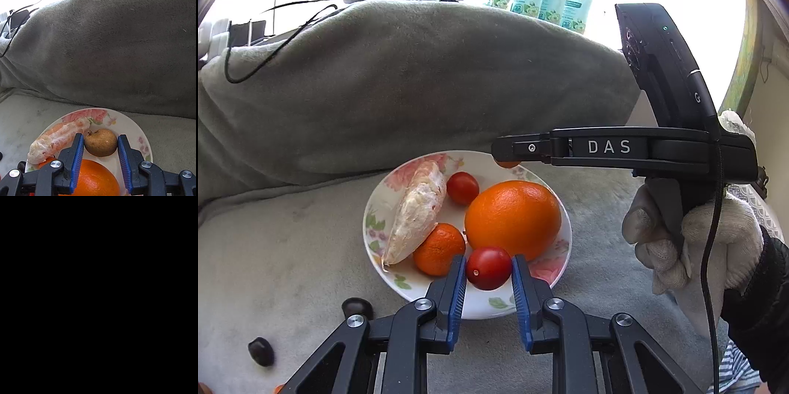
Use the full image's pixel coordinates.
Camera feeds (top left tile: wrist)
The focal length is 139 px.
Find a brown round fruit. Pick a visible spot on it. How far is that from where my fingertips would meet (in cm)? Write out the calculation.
Where the fingertips would meet: pixel (100, 141), depth ≈ 12.9 cm
Brown round fruit: pixel (101, 145), depth ≈ 11.1 cm
Ahead = object depth - fingertip depth = 11.1 - 12.9 = -1.8 cm
Right of the fingertips ≈ 0.1 cm
Down from the fingertips ≈ -0.1 cm
Total distance = sqrt(ahead^2 + right^2 + down^2) = sqrt((-1.8)^2 + 0.1^2 + (-0.1)^2) = 1.8 cm
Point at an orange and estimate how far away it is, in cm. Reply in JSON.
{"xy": [90, 188], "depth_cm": 10.4}
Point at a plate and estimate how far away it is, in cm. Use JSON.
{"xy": [145, 141], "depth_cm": 15.5}
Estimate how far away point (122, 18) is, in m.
0.122
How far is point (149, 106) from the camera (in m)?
0.211
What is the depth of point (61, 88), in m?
0.279
